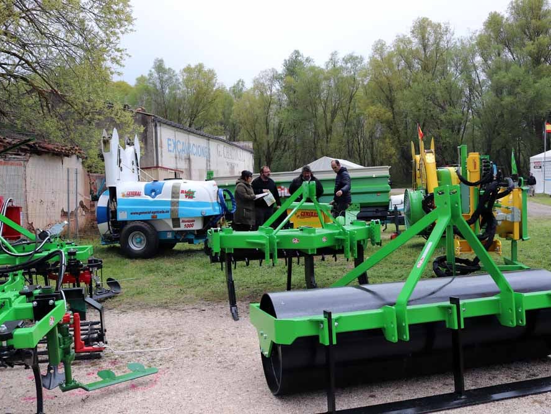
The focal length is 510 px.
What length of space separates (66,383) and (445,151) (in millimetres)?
38386

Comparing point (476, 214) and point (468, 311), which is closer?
point (468, 311)

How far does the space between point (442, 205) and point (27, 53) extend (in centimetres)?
1265

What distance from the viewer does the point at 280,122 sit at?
45469mm

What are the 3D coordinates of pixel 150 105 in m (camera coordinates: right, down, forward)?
(-11.05, -8.96, 44.85)

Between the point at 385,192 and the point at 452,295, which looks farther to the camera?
the point at 385,192

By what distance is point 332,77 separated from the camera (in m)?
44.6

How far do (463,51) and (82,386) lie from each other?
133ft

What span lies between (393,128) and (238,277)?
1437 inches

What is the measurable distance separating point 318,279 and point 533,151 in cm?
3496

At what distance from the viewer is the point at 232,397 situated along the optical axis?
345 centimetres

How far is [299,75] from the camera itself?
148 ft

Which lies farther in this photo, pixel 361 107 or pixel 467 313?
pixel 361 107

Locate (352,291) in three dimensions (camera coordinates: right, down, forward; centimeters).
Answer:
(53, 58, 351)

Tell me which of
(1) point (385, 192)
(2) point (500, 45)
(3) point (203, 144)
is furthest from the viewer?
(2) point (500, 45)

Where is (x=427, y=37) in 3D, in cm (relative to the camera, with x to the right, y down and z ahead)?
(1209, -1342, 4009)

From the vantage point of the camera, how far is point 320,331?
3008 mm

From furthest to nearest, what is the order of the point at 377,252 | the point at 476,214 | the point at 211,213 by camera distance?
the point at 211,213, the point at 476,214, the point at 377,252

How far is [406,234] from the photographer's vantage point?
369cm

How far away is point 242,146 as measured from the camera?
38.4 meters

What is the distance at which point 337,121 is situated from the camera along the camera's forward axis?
151 feet

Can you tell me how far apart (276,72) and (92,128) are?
109 ft

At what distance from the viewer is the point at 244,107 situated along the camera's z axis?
45.3 meters
